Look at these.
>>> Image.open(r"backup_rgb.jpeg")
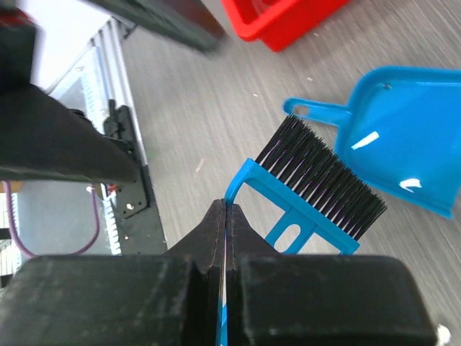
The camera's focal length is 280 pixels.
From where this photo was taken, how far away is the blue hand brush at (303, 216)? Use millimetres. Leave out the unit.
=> 158
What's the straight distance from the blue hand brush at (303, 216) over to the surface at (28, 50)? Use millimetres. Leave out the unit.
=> 165
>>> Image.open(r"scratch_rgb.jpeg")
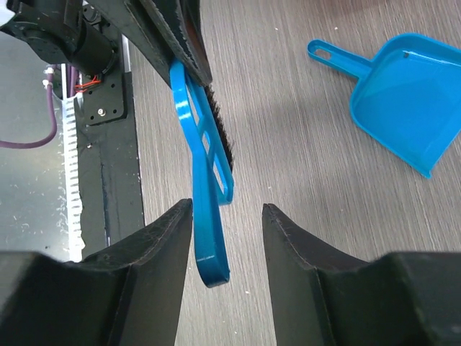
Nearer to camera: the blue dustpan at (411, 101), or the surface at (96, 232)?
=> blue dustpan at (411, 101)
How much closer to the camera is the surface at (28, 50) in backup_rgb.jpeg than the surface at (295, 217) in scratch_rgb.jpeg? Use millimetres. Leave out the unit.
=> 191
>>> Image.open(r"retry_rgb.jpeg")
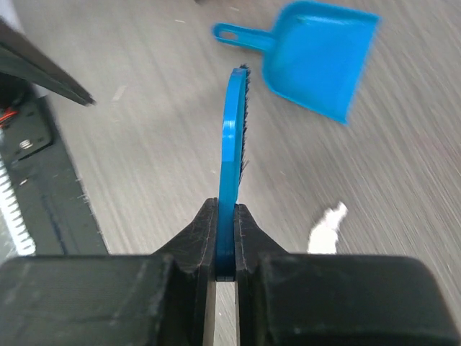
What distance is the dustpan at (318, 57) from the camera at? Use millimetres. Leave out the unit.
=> 337
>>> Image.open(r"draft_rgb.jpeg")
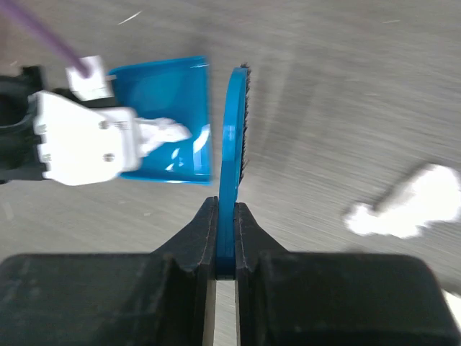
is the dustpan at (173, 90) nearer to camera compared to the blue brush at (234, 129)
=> no
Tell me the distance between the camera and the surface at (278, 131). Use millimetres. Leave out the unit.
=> 280
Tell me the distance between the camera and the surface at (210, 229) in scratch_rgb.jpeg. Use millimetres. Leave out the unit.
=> 110
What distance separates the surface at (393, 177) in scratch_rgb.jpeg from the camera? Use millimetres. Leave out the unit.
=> 304
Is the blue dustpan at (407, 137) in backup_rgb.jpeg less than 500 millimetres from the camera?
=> yes
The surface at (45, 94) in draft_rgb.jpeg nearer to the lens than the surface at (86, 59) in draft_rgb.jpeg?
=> no
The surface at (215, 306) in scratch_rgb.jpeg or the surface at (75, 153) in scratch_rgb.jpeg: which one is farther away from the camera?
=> surface at (75, 153) in scratch_rgb.jpeg
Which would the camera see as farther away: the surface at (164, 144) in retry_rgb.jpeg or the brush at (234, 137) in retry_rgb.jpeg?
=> surface at (164, 144) in retry_rgb.jpeg
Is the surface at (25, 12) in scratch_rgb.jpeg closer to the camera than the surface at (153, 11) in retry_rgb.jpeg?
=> yes
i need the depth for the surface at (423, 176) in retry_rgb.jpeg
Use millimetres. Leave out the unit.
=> 315
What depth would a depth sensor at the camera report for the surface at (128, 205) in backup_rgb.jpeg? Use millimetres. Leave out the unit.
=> 471
